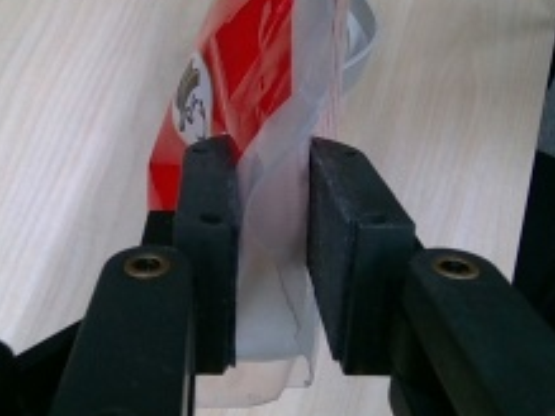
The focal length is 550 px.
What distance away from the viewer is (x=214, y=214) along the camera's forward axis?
0.284 ft

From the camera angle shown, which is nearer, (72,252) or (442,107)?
(72,252)

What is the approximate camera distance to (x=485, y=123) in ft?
1.285

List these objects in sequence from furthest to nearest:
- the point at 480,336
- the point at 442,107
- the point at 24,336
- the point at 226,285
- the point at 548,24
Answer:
the point at 548,24
the point at 442,107
the point at 24,336
the point at 226,285
the point at 480,336

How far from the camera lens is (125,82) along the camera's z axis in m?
0.371

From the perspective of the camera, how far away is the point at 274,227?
11.3cm

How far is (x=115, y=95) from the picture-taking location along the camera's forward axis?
367 mm

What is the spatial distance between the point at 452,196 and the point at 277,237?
284 mm

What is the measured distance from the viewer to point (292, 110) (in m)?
0.111

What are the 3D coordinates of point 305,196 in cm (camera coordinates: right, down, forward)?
(0.5, -0.2, 11.3)

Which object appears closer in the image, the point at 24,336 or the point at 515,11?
the point at 24,336

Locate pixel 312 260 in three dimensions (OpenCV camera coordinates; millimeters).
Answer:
(7, 10, 109)

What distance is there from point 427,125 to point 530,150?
0.238ft

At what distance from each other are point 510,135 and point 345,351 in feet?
1.124

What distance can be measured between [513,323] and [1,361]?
0.060 m

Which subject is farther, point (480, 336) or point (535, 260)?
point (535, 260)

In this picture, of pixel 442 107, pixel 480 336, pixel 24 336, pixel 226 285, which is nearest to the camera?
pixel 480 336

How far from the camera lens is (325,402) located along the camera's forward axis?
12.86 inches

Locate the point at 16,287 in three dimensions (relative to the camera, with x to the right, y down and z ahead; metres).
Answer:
(-0.159, 0.049, 0.324)

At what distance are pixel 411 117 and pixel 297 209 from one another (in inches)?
11.59

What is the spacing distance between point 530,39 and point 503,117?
0.072 meters

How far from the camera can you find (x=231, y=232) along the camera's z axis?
0.277ft

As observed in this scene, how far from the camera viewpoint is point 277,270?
0.116 metres
